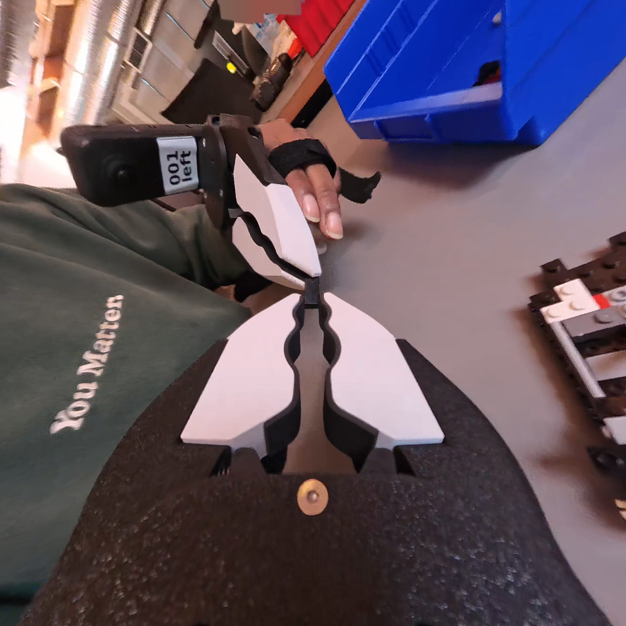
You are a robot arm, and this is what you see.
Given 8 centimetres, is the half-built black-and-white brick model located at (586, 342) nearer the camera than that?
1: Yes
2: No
2
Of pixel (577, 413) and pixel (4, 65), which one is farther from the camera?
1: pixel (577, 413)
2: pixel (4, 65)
2
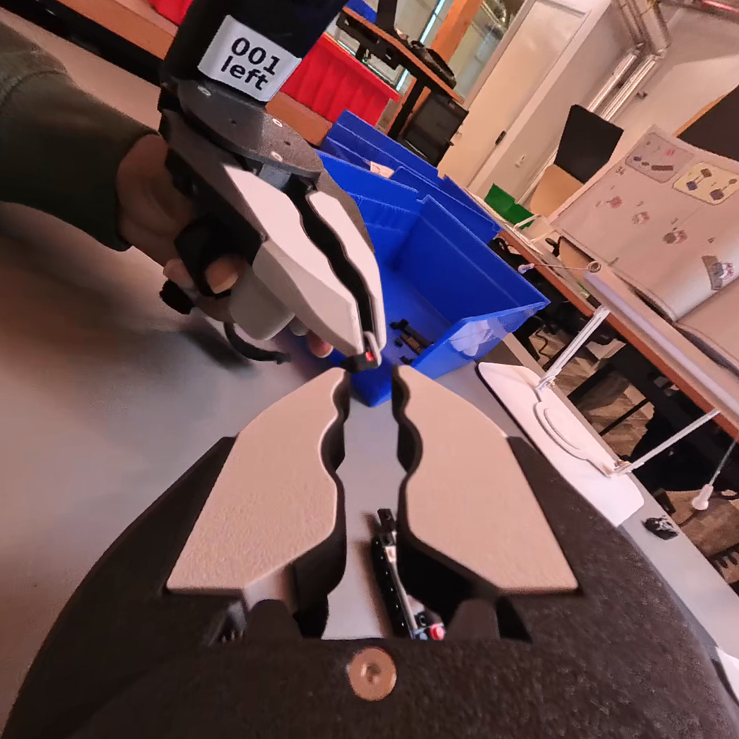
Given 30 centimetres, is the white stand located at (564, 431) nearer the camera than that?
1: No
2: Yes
1
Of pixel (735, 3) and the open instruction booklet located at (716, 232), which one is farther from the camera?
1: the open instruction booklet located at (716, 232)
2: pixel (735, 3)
2
